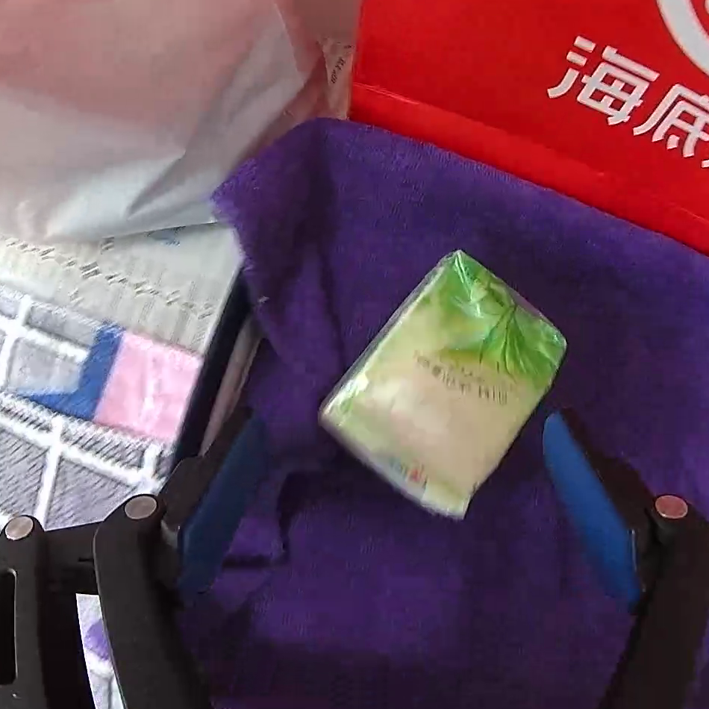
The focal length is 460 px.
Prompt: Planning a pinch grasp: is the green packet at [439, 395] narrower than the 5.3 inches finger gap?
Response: yes

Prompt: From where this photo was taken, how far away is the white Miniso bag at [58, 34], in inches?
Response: 2.8 inches

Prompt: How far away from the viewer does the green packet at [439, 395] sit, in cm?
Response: 13.8 centimetres

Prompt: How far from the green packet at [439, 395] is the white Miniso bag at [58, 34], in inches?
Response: 5.8 inches

